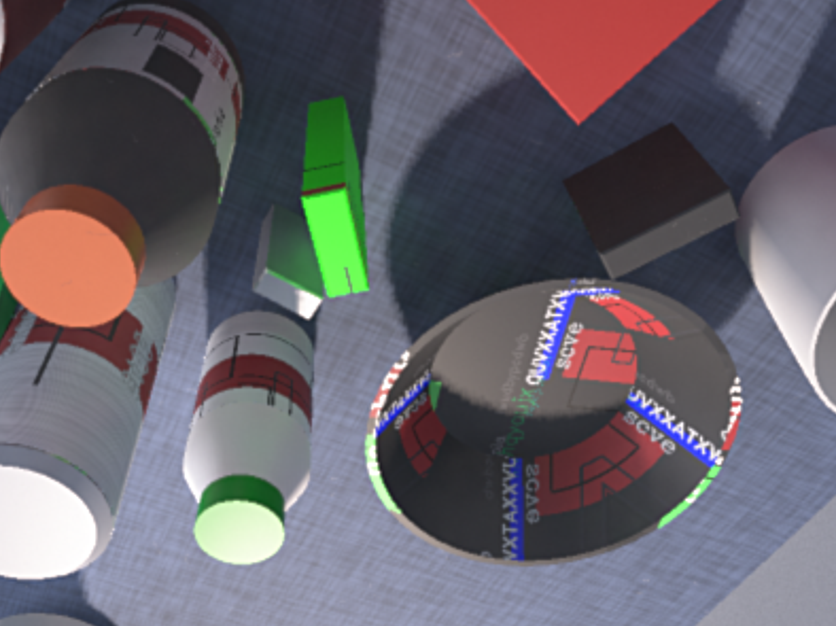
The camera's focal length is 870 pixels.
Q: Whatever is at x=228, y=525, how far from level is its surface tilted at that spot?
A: ~0°.
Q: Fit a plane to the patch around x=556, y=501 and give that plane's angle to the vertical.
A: ~32°.
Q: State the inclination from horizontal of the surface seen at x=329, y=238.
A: ~0°.
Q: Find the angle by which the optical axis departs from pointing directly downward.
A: ~32°.
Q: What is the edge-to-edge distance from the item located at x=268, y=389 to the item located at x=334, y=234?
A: ~60 mm.
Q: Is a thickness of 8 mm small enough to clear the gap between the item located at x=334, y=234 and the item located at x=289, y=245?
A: Yes.
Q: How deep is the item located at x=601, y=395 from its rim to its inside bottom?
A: ~40 mm.
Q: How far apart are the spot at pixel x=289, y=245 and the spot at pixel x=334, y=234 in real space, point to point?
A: ~62 mm.
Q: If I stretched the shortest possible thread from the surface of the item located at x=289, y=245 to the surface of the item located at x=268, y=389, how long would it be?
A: ~34 mm.
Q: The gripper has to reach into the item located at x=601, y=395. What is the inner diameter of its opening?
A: ~141 mm.
